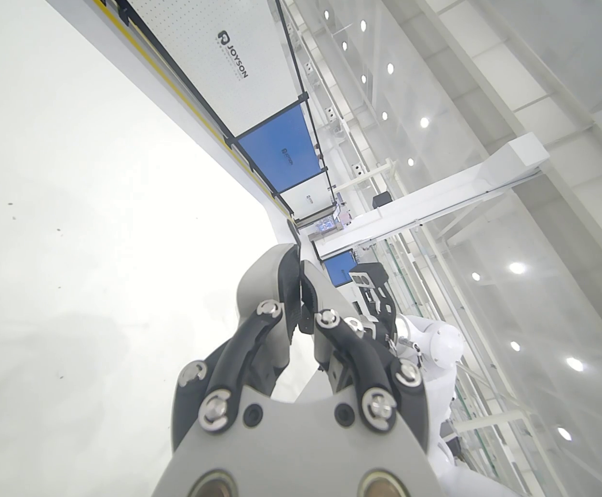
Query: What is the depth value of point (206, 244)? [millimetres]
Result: 361 mm
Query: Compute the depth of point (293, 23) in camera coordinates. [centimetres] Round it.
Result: 534 cm
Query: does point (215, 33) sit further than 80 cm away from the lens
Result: yes
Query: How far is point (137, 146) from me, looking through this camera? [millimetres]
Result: 295 mm
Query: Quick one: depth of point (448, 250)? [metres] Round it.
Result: 5.01 m
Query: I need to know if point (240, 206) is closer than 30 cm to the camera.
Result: no
